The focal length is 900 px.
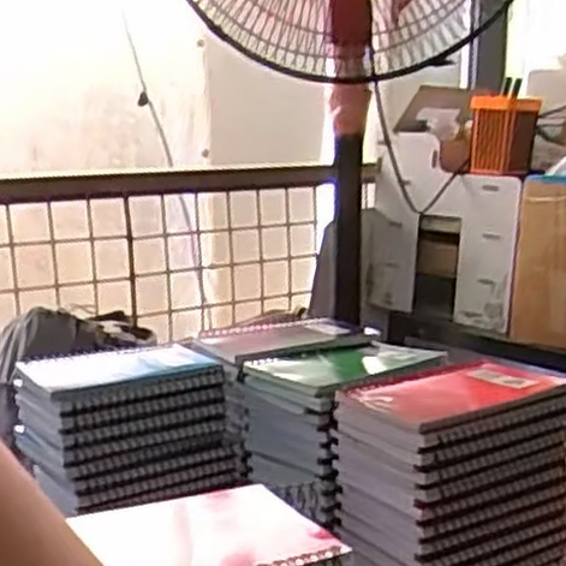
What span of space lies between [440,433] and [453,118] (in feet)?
3.239

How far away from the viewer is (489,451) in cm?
53.8

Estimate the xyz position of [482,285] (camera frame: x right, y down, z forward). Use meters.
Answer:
(0.284, 0.008, 1.302)

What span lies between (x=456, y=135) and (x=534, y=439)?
878mm

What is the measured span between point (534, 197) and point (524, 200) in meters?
0.022

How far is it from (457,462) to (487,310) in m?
0.808

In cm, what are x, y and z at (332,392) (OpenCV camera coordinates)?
(3.2, 7.3, 58.7)

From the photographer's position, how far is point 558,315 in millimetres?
1155

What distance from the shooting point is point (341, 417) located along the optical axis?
0.575 m

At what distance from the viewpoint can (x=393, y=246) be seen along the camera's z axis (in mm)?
1428

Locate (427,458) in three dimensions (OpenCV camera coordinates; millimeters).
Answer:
(83, 102, 513)

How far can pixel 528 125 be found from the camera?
1.305 metres

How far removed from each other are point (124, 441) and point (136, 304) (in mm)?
666

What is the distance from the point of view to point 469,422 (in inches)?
20.79

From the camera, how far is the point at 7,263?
3.747ft

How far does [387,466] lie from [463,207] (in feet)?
2.760

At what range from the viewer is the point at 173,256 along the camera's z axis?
1.298 m

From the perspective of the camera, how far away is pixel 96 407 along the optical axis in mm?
601
